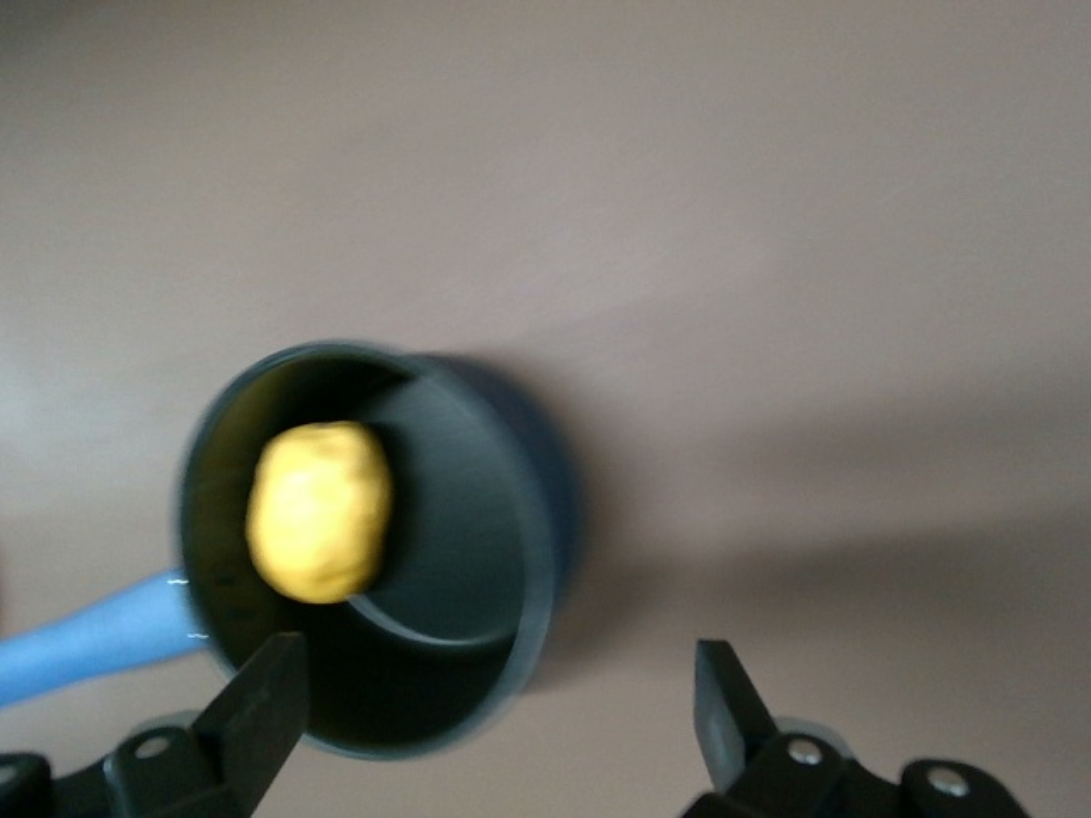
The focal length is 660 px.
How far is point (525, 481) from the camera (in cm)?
23.9
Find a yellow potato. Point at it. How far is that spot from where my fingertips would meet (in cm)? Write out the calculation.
Where the fingertips would meet: pixel (506, 651), depth ~ 16.4 cm
Yellow potato: pixel (319, 498), depth ~ 31.1 cm
Forward = object depth - fingertip depth = 31.1 - 16.4 = 14.7 cm
Right of the fingertips ~ -9.8 cm
Down from the fingertips ~ -1.9 cm
Straight-line distance = sqrt(forward**2 + right**2 + down**2) = sqrt(14.7**2 + (-9.8)**2 + (-1.9)**2) = 17.8 cm
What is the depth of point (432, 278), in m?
0.337
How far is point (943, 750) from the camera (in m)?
0.282
